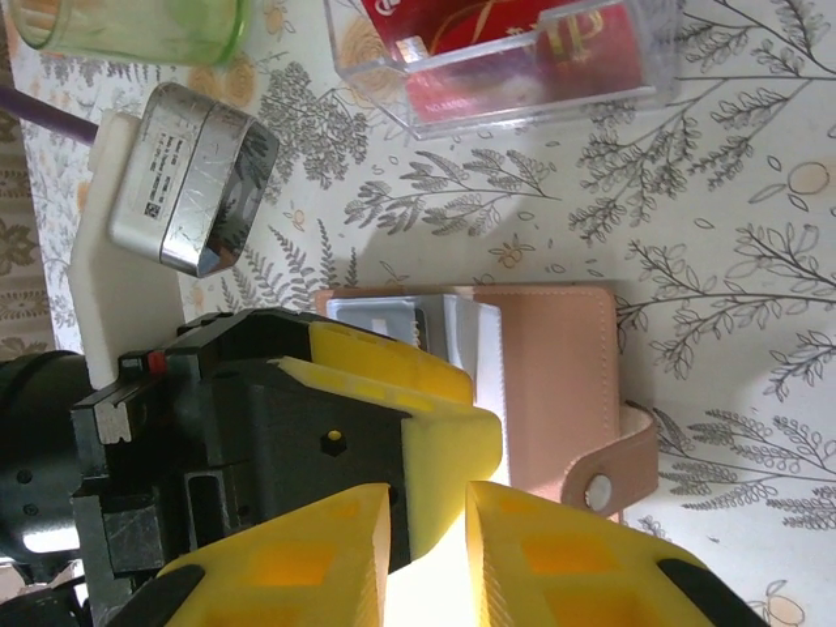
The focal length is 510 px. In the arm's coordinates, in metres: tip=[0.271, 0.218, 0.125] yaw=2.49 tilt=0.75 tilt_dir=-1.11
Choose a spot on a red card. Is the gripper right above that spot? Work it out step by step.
Red card: at (457, 18)
Going straight down, the gripper lands at: (611, 389)
Error right in the image ≈ -0.046 m
Error up in the image ≈ 0.120 m
Image right, in the arm's axes = (cos(yaw), sin(yaw)) = (cos(2.49), sin(2.49)) = (-0.795, 0.606)
Image up, in the arm's axes = (-sin(yaw), cos(yaw)) = (-0.606, -0.795)
Move = error right × image right + error up × image up = -0.046 × (-0.795, 0.606) + 0.120 × (-0.606, -0.795) = (-0.036, -0.123) m
Goal = tip + move = (0.271, 0.218) + (-0.036, -0.123) = (0.235, 0.095) m
Distance to move = √((-0.036)² + (-0.123)²) = 0.128 m
Lined up (within 0.02 m)? 0.128 ≥ 0.02, so no
